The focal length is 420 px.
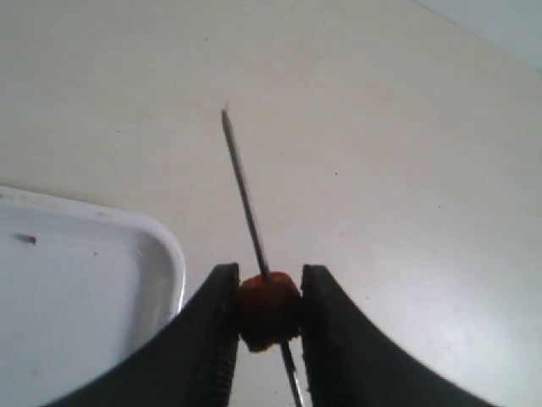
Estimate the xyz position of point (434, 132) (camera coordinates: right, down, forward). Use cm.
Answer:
(13.5, -4.2, 34.2)

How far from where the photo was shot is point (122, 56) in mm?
215

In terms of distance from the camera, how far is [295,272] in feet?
0.828

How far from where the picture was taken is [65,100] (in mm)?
198

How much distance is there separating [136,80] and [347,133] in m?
0.145

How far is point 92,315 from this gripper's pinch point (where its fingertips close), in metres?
0.110

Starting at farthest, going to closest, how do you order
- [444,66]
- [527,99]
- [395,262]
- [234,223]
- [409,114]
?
[527,99] → [444,66] → [409,114] → [395,262] → [234,223]

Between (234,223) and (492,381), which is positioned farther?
(492,381)

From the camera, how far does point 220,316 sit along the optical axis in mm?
88

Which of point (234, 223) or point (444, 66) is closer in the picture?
point (234, 223)

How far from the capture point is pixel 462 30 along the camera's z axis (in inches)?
15.15

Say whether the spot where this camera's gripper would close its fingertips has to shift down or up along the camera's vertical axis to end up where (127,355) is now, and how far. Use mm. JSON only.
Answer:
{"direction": "down", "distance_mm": 47}

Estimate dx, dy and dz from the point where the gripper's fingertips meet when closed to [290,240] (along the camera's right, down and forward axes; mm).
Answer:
(11, 2, 134)

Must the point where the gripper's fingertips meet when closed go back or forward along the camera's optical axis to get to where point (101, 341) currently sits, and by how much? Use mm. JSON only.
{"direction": "forward", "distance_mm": 70}

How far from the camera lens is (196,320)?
0.085 metres

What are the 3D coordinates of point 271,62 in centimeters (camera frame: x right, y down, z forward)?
(0.1, -7.7, 26.5)

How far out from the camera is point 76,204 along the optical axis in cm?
18.6

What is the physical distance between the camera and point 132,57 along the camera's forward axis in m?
0.217

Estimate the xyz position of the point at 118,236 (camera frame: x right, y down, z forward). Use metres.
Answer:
(-0.071, 0.025, 0.197)

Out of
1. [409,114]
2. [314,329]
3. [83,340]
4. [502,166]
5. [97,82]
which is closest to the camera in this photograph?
[314,329]

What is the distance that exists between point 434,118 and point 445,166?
0.041 meters

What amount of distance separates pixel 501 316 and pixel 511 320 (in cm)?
1.4

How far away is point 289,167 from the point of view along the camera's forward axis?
0.260 metres

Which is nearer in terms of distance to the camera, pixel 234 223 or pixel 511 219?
pixel 234 223

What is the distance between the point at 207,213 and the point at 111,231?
52mm

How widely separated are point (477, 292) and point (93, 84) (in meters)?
0.319

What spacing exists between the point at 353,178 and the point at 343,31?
107 mm
